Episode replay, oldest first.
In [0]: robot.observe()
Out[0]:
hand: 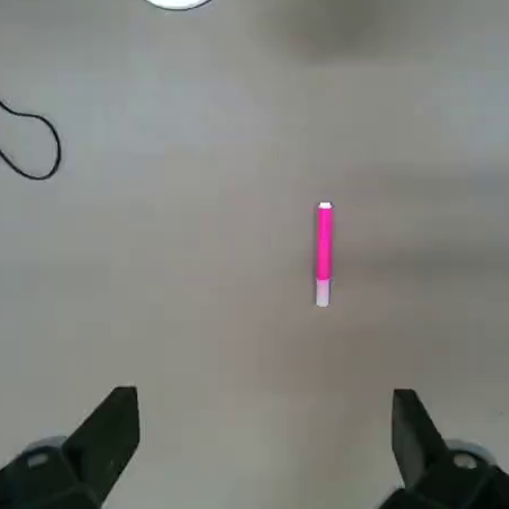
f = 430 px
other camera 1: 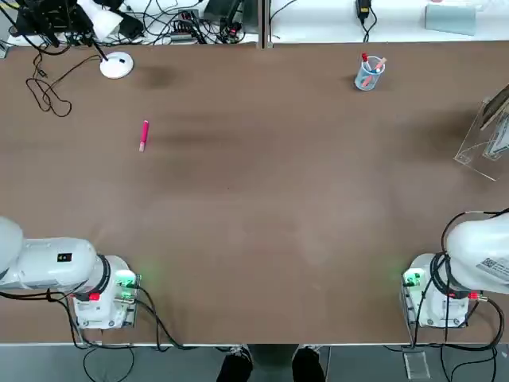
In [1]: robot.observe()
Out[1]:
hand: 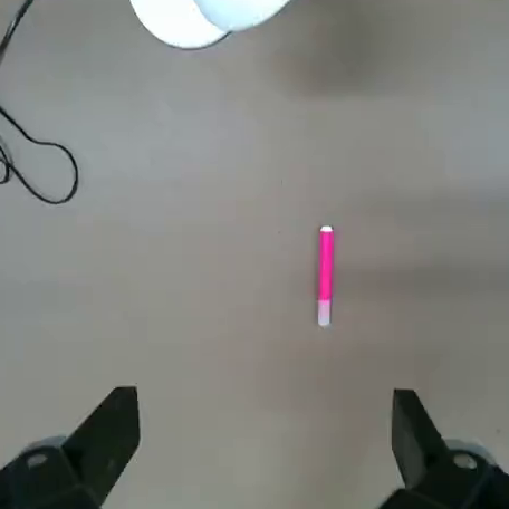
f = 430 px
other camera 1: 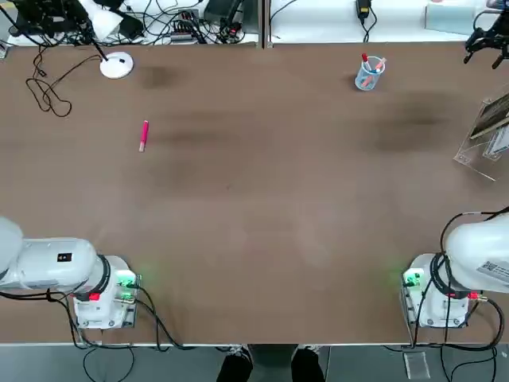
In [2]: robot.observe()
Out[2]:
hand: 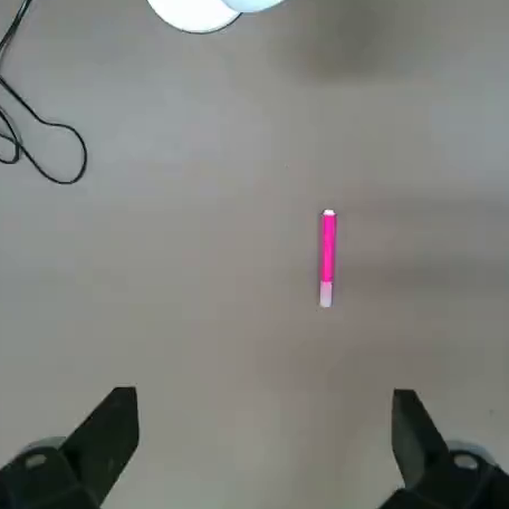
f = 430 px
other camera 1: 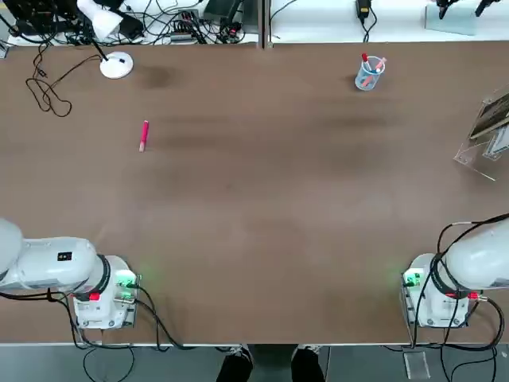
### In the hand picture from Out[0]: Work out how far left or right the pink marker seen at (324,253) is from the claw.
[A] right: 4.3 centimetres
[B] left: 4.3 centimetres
[A]

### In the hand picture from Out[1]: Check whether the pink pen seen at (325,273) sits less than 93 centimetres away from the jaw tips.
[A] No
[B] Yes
[B]

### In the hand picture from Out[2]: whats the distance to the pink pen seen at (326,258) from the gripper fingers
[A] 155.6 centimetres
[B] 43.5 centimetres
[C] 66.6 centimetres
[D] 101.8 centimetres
[B]

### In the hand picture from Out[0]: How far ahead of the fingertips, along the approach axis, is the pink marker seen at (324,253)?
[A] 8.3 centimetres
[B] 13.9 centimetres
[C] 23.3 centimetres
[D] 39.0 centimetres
[D]

